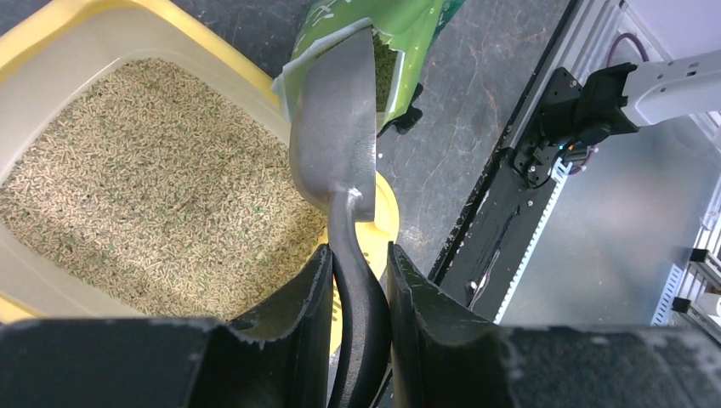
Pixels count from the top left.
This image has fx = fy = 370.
### Is the spot at pixel [318, 293] less than 6 cm from the camera? True or false?
false

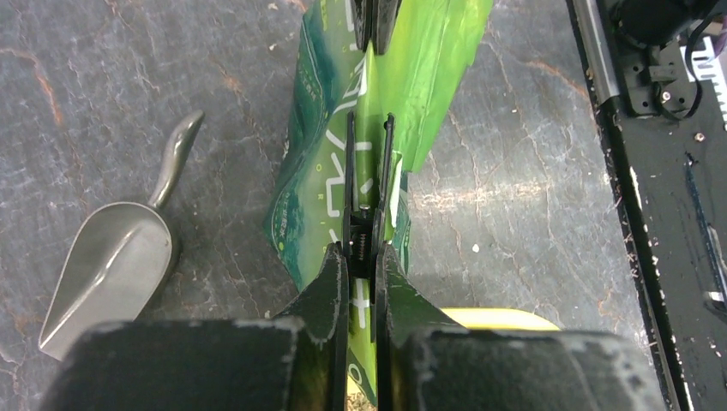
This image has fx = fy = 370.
### Is the spot at pixel [564, 110] less than 20 cm from the camera? True or false?
false

